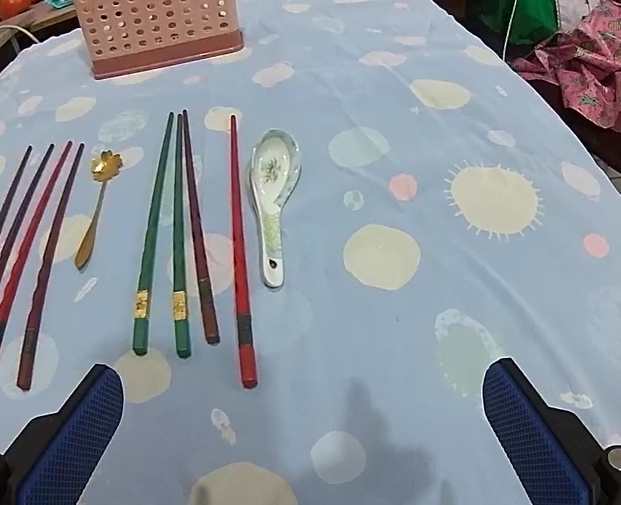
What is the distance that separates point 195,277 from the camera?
10.12 inches

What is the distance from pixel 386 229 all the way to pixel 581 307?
0.424 feet

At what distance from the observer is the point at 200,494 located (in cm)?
17.5

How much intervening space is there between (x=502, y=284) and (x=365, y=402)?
0.347 ft

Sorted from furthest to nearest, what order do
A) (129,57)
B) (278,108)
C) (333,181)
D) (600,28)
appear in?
1. (600,28)
2. (129,57)
3. (278,108)
4. (333,181)

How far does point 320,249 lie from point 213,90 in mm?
227

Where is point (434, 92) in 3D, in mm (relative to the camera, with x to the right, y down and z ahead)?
(112, -144, 372)

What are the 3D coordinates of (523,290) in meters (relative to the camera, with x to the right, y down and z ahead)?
(0.123, 0.022, 0.235)

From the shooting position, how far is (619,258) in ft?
0.796

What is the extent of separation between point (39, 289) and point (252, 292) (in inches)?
5.87

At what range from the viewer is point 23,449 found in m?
0.070

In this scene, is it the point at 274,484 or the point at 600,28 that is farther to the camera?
the point at 600,28

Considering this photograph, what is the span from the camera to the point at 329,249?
0.263m

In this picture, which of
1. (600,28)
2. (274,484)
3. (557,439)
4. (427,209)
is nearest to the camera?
(557,439)

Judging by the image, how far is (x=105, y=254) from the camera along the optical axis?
27.5 cm

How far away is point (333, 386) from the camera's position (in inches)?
8.21

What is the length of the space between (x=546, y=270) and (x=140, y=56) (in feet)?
1.515

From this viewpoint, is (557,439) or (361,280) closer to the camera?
(557,439)

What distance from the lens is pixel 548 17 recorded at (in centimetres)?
83.9

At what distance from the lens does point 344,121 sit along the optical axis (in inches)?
13.66

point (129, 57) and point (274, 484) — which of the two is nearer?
point (274, 484)

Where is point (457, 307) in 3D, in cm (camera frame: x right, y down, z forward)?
(8.0, 3.0, 23.2)

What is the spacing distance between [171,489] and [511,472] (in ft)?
0.514
